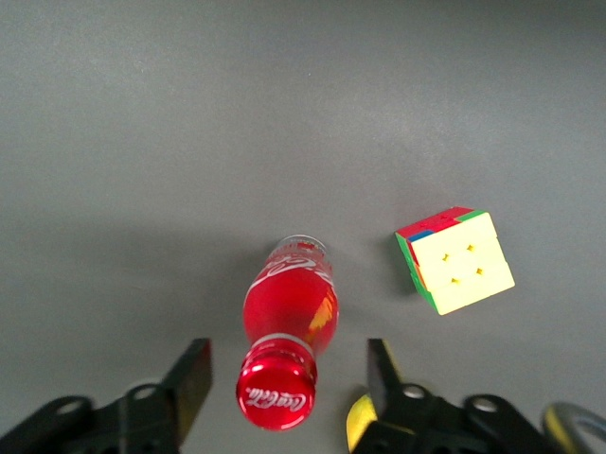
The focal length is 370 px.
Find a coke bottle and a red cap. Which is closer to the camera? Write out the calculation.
Coke bottle: pixel (291, 307), depth ≈ 16.5 cm
Red cap: pixel (276, 382), depth ≈ 12.3 cm
Depths: 12.3 < 16.5
Answer: red cap
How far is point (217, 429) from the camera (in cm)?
33.0
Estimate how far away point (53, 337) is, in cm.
32.0
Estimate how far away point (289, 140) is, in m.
0.29
